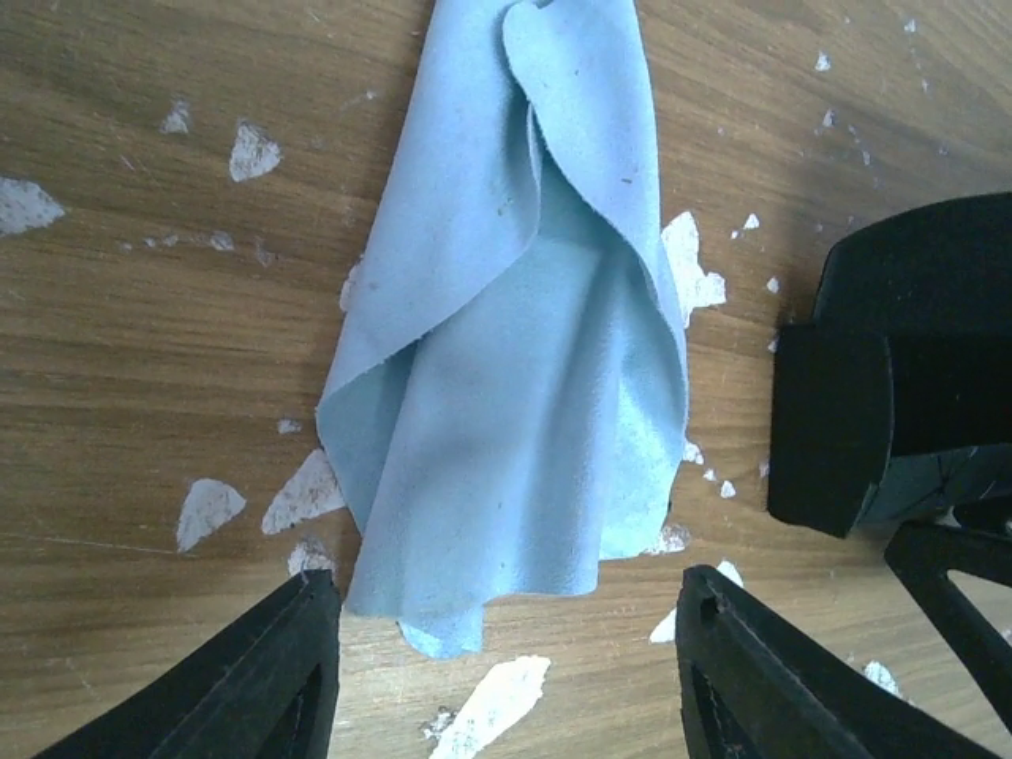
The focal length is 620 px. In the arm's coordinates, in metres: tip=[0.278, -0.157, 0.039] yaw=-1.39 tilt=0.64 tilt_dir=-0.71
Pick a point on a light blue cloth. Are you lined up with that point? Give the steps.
Light blue cloth: pixel (500, 415)
Spot straight below the gripper: (443, 563)
Offset right in the image ≈ 0.013 m
Offset up in the image ≈ 0.026 m
Image right, in the arm's axes = (cos(yaw), sin(yaw)) = (cos(-1.39), sin(-1.39)) = (0.180, -0.984)
Image up, in the arm's axes = (-sin(yaw), cos(yaw)) = (0.984, 0.180)
Move = offset right × image right + offset up × image up = 0.013 × (0.180, -0.984) + 0.026 × (0.984, 0.180) = (0.028, -0.008) m
Goal = tip + move = (0.278, -0.157) + (0.028, -0.008) = (0.306, -0.165) m
Length of the move = √(0.028² + (-0.008)²) = 0.029 m
Lined up (within 0.02 m)? 0.029 ≥ 0.02, so no
